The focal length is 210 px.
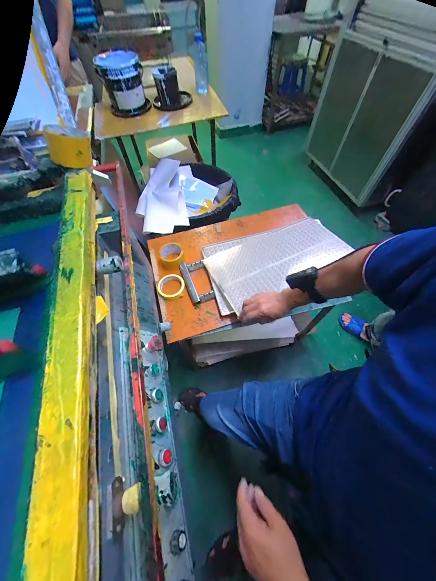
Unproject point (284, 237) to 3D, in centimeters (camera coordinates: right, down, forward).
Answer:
(26.2, -21.0, 82.9)

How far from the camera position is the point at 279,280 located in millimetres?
706

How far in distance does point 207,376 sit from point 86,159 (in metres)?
1.11

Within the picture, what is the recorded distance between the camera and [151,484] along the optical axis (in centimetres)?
25.3

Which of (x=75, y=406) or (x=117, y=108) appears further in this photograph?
(x=117, y=108)

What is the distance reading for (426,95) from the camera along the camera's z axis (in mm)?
908

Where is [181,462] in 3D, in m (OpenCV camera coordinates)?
(-0.177, 0.828, 1.006)

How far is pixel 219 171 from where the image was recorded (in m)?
1.23

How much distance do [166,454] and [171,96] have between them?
5.100ft

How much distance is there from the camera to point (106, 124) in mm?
1158

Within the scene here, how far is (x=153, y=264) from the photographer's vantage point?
835mm

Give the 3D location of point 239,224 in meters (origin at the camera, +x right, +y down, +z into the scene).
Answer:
(0.094, -0.294, 0.931)

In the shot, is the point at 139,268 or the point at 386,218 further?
the point at 386,218

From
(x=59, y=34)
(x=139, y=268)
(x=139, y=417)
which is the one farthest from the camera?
(x=59, y=34)

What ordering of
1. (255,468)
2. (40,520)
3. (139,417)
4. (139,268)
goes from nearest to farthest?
1. (40,520)
2. (139,417)
3. (139,268)
4. (255,468)

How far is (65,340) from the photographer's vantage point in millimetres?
262

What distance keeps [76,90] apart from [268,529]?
2.06 m

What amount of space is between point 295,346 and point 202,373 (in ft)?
1.78

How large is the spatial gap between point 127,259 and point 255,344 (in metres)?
0.89

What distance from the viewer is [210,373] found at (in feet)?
3.95

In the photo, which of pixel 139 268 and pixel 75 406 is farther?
pixel 139 268

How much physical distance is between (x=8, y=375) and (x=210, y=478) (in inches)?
43.00

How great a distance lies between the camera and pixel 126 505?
0.978 feet
